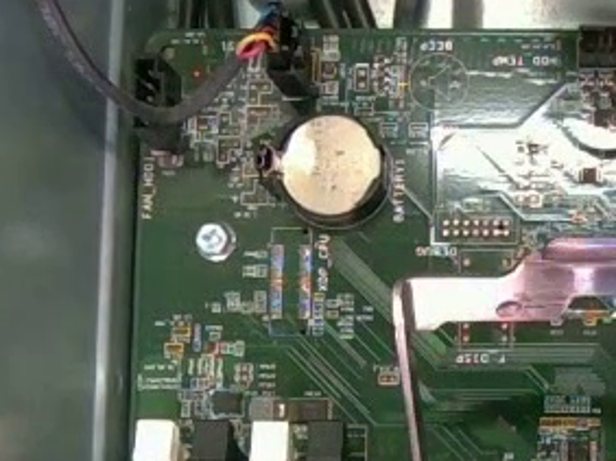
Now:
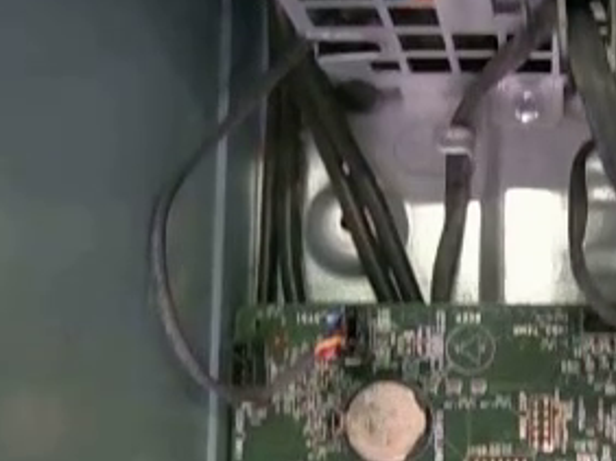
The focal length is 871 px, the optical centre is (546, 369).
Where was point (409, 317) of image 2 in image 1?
[363, 47]
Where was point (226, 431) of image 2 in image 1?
[130, 181]
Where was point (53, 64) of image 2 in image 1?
out of view
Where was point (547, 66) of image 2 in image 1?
out of view
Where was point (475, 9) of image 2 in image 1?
out of view
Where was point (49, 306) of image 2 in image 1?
out of view
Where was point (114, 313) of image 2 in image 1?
out of view
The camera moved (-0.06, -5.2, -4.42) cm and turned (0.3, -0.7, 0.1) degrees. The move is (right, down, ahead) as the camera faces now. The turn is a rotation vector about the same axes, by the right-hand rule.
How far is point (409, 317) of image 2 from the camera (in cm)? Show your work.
In image 1: (363, 47)
Lens distortion: small
Corrected for the turn = (363, 47) rotated by (-0.3, 0.7, -0.1) degrees = (374, 53)
Parallax in y = 53 - 317 = -264 px
Pixels from centre = 53 - 369 = -316 px
Depth = (focal length * move down - pixels from centre * move ahead) / parallax = (871 * (-5.2) - (-316) * (-4.42)) / (-264) = (-4529.2 - 1396.72) / (-264) = -5925.92 / (-264) = 22.4 cm
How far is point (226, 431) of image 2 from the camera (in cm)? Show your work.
In image 1: (130, 181)
Lens distortion: small
Corrected for the turn = (130, 181) rotated by (-0.3, 0.7, -0.1) degrees = (143, 188)
Parallax in y = 188 - 431 = -243 px
Pixels from centre = 188 - 369 = -181 px
Depth = (focal length * move down - pixels from centre * move ahead) / parallax = (871 * (-5.2) - (-181) * (-4.42)) / (-243) = (-4529.2 - 800.02) / (-243) = -5329.22 / (-243) = 21.9 cm
